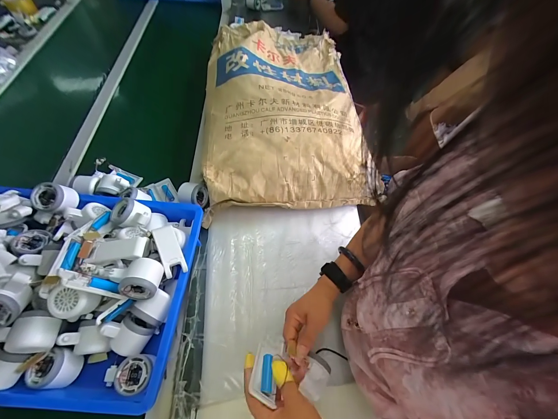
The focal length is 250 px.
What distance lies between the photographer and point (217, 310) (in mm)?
506

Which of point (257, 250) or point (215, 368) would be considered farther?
point (257, 250)

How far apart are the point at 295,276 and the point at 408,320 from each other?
0.306 meters

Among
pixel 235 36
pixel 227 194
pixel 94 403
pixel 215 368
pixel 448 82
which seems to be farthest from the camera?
pixel 448 82

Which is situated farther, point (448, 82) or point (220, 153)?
point (448, 82)

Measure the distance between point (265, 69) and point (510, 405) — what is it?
836 mm

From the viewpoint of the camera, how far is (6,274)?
395mm

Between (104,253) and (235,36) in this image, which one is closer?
(104,253)

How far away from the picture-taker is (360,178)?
1.993ft

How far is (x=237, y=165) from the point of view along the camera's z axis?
1.879 ft

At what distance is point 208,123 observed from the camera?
651 millimetres

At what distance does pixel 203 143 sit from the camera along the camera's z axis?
25.06 inches

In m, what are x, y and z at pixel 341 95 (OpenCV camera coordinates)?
(0.195, -0.354, 0.769)

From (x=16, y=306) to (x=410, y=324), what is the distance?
0.554m

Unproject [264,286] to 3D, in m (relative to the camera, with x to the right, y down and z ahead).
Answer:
(-0.032, 0.170, 0.541)

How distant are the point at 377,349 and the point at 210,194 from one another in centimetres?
43.7

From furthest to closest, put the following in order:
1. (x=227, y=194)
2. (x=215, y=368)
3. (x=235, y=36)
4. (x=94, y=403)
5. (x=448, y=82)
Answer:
(x=448, y=82) → (x=235, y=36) → (x=227, y=194) → (x=215, y=368) → (x=94, y=403)

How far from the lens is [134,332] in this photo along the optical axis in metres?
0.428

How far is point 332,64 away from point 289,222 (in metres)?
0.654

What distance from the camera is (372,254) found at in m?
0.427

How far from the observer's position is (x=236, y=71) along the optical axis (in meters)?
0.706

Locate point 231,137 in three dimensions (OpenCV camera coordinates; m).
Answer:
(-0.116, -0.174, 0.599)

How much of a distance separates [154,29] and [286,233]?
91.6 centimetres
